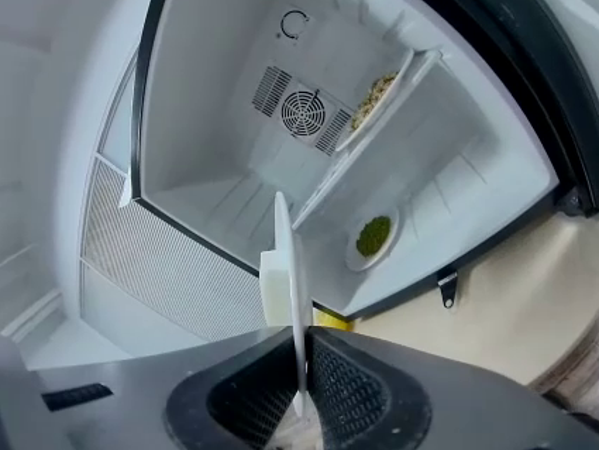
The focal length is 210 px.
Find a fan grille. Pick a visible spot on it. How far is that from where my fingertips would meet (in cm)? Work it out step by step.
Where the fingertips would meet: at (289, 324), depth ≈ 10.7 cm
Fan grille: at (303, 113), depth ≈ 35.3 cm
Forward = object depth - fingertip depth = 35.3 - 10.7 = 24.6 cm
Right of the fingertips ≈ 0.9 cm
Down from the fingertips ≈ -25.0 cm
Distance = sqrt(forward^2 + right^2 + down^2) = sqrt(24.6^2 + 0.9^2 + (-25.0)^2) = 35.1 cm
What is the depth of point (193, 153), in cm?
35.4
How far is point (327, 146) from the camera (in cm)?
39.6
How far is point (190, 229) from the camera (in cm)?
31.9
